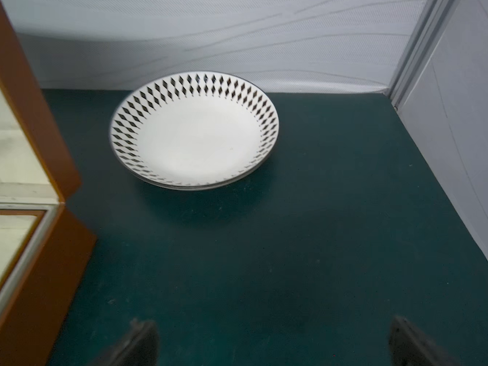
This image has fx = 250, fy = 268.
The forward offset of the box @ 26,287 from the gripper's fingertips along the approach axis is 6 cm.
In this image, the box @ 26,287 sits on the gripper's left.
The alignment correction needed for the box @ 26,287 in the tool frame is 17 cm left and 4 cm down.
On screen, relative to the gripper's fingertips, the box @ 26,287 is higher.
